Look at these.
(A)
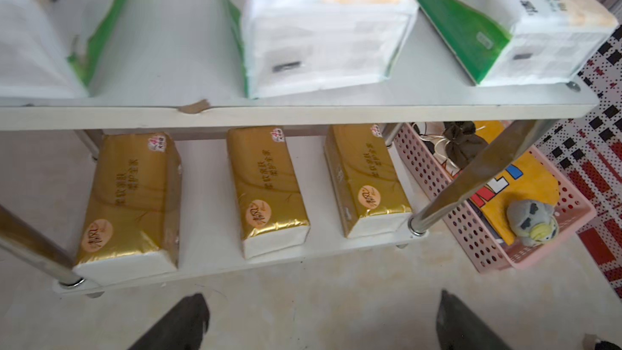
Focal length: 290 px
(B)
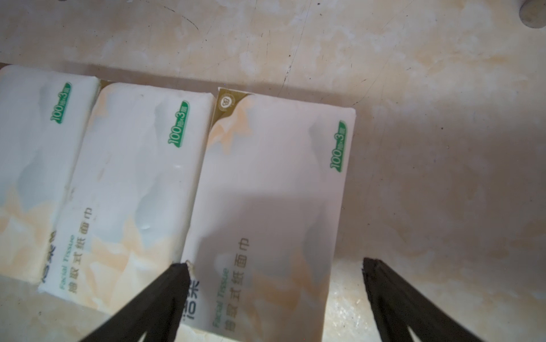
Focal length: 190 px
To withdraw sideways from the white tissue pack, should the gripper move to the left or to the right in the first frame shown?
left
